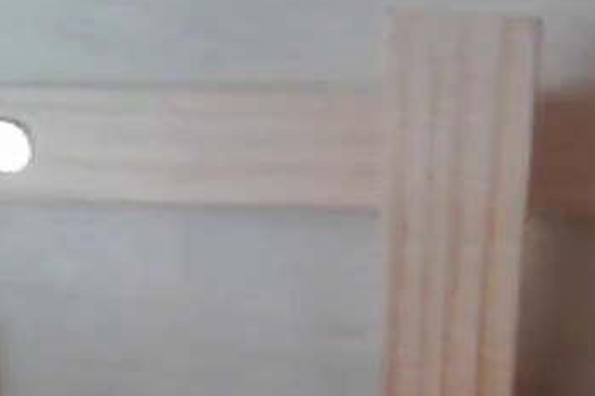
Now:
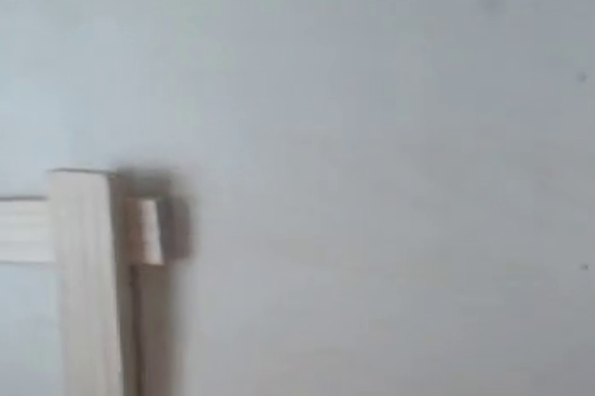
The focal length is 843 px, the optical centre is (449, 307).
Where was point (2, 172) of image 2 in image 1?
[262, 34]
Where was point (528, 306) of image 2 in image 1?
out of view
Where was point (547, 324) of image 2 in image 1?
out of view
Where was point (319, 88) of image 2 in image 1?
out of view
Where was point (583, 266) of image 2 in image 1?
out of view
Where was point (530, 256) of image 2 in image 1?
out of view
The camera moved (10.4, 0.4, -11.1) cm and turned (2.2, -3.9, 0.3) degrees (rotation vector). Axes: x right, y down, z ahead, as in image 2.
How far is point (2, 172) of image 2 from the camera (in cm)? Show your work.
Match in image 1: (262, 34)
Lens distortion: small
With the camera's turn undone = (262, 34) rotated by (-2.2, 3.9, -0.3) degrees = (322, 73)
Disparity in x = 322 − 2 = 320 px
Pixels from centre = 322 − 449 = -127 px
Depth = (focal length × move right − pixels from centre × move ahead) / disparity = (843 × 10.4 − (-127) × (-11.1)) / 320 = (8767.2 − 1409.7) / 320 = 7357.5 / 320 = 23.0 cm
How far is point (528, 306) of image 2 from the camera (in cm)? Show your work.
Match in image 1: out of view, so can't triangulate
Depth ≈ 21.0 cm
